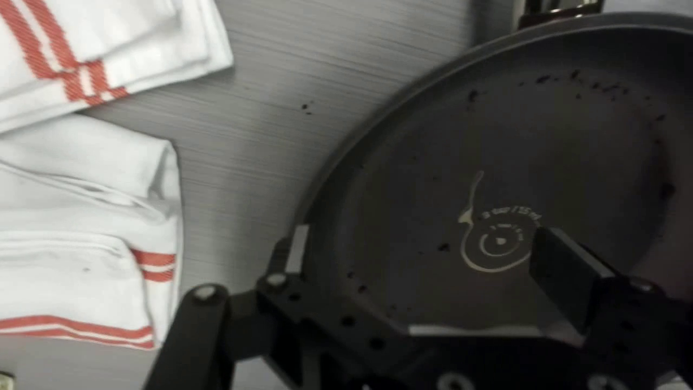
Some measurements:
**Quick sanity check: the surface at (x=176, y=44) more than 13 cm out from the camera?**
Yep.

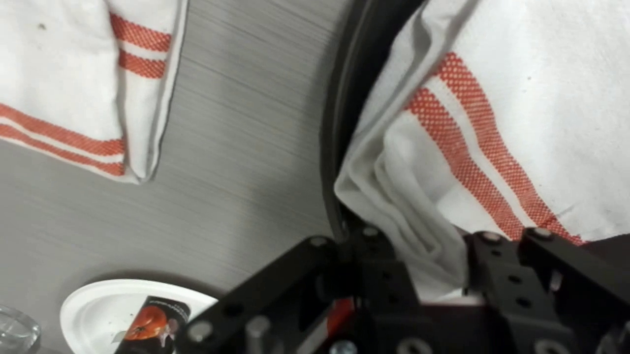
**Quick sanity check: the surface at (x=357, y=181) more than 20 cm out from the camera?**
Nope.

